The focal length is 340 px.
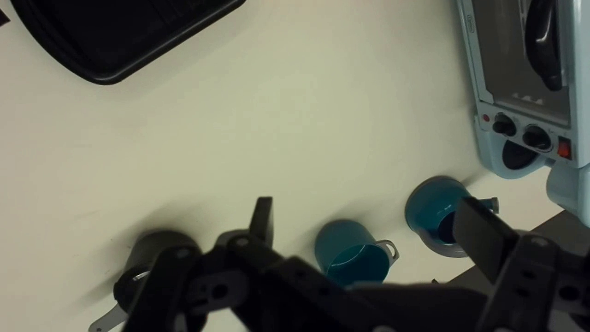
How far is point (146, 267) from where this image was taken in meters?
0.45

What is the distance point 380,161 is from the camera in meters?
0.58

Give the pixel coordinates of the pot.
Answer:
(158, 244)

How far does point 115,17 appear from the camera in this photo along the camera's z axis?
40.1 centimetres

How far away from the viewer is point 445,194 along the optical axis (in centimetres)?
59.5

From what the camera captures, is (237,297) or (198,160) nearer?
(237,297)

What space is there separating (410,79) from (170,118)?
0.37 m

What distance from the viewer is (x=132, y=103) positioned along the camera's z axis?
450 mm

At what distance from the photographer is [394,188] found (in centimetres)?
61.3

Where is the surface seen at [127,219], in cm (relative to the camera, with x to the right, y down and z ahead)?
(-25.5, 7.9, 51.2)

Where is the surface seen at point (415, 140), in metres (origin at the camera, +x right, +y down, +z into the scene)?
(0.204, -0.046, 0.581)

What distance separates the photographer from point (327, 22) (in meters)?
0.47

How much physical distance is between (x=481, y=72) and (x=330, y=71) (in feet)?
0.73

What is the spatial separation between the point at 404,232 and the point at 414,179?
116 millimetres

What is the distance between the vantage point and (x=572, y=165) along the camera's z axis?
0.42 m

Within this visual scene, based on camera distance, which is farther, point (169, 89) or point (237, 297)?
point (169, 89)

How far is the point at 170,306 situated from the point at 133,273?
0.42 m

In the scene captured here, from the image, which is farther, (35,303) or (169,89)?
(35,303)
